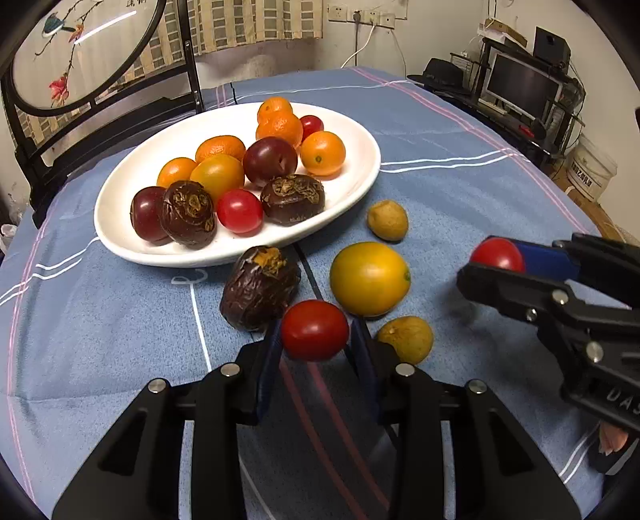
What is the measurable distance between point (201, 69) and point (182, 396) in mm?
1093

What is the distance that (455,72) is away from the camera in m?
0.727

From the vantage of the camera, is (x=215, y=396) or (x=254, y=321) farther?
(x=254, y=321)

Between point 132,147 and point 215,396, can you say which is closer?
point 215,396

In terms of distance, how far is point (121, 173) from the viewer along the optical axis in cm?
17.7

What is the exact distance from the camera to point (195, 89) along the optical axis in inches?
10.36

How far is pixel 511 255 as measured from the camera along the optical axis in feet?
0.281

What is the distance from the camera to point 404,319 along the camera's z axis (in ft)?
0.357

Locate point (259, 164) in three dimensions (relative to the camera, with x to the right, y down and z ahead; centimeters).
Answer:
(-4.0, -6.9, 16.0)

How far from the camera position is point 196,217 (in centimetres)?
13.2

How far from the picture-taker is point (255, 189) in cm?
18.4

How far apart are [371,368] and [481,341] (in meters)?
0.086

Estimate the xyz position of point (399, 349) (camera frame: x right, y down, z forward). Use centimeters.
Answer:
(3.7, 3.8, 10.1)

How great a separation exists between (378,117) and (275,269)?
306mm

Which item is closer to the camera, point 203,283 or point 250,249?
point 250,249

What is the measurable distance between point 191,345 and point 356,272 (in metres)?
0.097

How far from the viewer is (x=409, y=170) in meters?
0.214

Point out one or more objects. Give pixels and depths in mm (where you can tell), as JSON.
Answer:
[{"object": "red tomato", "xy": [314, 330], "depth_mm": 101}, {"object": "white bucket", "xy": [592, 168]}, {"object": "white oval plate", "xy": [360, 188], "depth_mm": 144}, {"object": "dark passion fruit", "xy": [260, 288], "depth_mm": 98}, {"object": "monitor", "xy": [520, 86]}, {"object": "yellow-orange fruit", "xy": [368, 278], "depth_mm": 108}]
